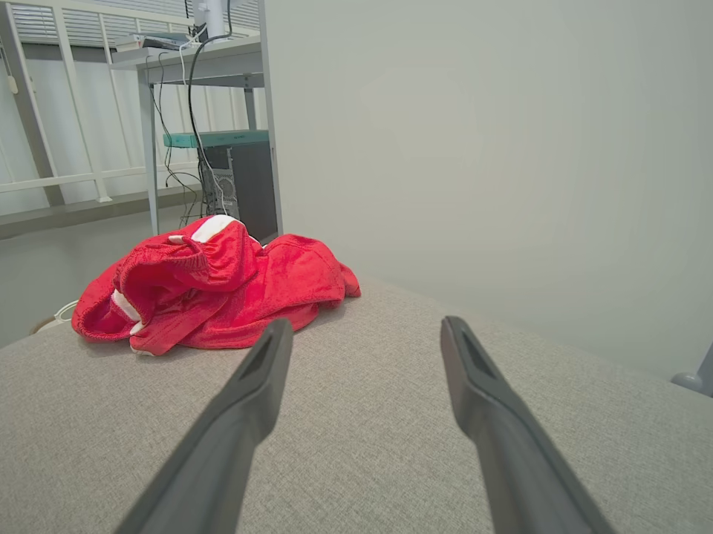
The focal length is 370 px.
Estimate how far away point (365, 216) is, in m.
0.826
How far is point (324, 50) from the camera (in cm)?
75.4
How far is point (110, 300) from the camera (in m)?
0.360
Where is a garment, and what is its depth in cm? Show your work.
Position in the image: (213, 289)
Edges: (76, 332), (328, 248)
Span in pixels = √((328 − 76)² + (332 − 248)²) = 266 px
True span ≈ 26.2 cm
Distance = focal length × true span ÷ span in pixels = 370 × 26.2 ÷ 266 = 36.4 cm
